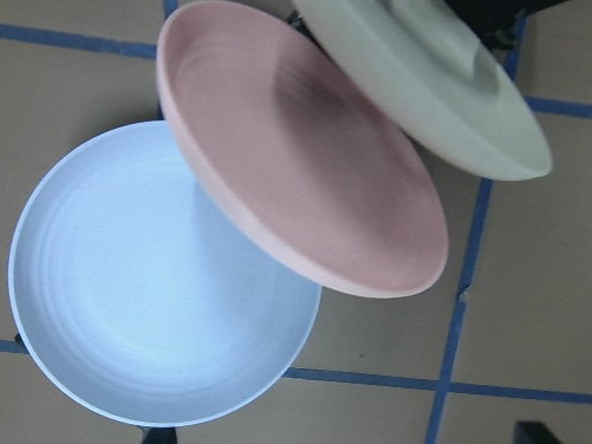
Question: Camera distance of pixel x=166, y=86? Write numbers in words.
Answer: nine inches

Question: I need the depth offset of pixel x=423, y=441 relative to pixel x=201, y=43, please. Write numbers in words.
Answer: seven inches

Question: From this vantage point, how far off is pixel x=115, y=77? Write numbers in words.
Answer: fifteen inches

